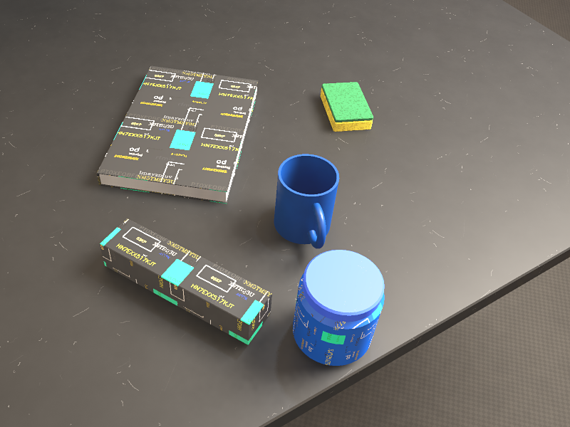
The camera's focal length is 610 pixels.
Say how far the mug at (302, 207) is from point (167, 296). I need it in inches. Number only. 7.2
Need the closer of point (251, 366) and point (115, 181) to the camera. point (251, 366)
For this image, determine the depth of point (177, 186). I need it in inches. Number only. 30.7
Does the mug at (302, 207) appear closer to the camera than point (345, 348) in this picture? no
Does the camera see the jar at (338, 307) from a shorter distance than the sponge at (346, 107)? yes
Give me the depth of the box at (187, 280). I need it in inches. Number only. 25.6
